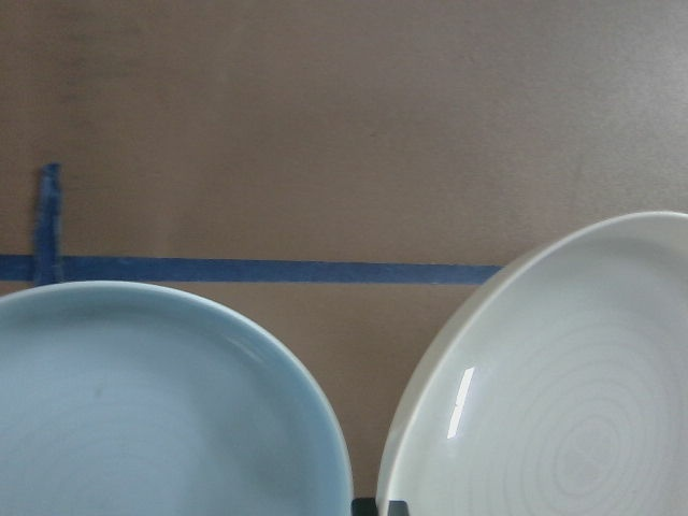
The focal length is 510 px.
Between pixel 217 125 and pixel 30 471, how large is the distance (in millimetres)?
148

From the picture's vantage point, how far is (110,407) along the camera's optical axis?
0.19 meters

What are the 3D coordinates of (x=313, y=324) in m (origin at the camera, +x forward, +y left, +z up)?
(0.226, 0.014, -0.025)

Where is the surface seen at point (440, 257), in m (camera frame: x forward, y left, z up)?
(0.249, -0.047, 0.005)

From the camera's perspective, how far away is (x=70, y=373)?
0.602ft

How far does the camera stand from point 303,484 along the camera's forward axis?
8.51 inches

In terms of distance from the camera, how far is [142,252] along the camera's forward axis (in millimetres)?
200

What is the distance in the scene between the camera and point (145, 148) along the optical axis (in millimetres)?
199

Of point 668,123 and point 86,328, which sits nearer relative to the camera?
point 86,328

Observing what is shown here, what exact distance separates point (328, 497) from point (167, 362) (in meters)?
0.09

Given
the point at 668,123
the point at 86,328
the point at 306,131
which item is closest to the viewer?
the point at 86,328

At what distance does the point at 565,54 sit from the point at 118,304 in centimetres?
25.4

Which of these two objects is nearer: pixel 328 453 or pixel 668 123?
pixel 328 453

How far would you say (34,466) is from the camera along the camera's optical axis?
0.18 meters

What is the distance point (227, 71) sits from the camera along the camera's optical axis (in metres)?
0.21

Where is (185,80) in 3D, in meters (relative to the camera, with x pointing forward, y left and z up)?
(0.203, 0.064, 0.075)

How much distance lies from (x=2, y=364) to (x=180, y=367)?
0.06 meters

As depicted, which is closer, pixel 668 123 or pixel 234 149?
pixel 234 149

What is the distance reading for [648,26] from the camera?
29.3 cm

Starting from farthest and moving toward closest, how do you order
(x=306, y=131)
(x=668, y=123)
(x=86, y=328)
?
(x=668, y=123), (x=306, y=131), (x=86, y=328)

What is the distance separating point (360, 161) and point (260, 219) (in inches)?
2.11

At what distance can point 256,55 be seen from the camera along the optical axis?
21.2cm

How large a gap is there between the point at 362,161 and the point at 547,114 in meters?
0.11
